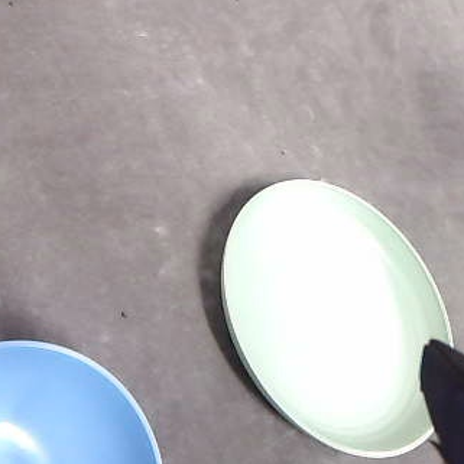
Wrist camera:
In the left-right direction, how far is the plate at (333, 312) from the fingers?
right by 11.1 cm
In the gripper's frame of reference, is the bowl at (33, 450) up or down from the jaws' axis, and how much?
down by 16.9 cm
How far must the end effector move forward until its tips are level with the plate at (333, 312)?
32.1 cm
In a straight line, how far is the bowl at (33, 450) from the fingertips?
25.2 cm
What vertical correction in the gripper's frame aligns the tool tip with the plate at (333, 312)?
down by 17.4 cm
